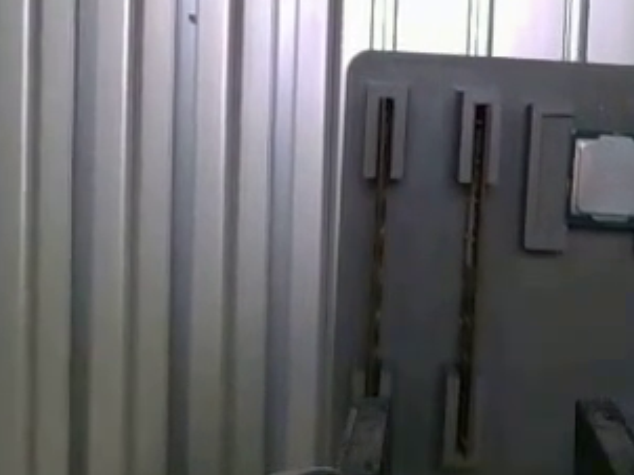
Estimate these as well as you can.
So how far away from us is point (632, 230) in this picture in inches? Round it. about 13 inches
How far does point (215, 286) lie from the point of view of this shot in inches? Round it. about 14 inches
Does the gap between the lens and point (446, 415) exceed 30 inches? no
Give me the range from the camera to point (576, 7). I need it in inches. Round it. about 13 inches
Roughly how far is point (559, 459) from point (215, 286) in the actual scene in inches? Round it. about 6 inches
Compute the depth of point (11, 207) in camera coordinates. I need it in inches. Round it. about 14 inches
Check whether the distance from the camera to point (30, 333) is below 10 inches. no
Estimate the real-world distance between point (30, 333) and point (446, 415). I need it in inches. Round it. about 7 inches
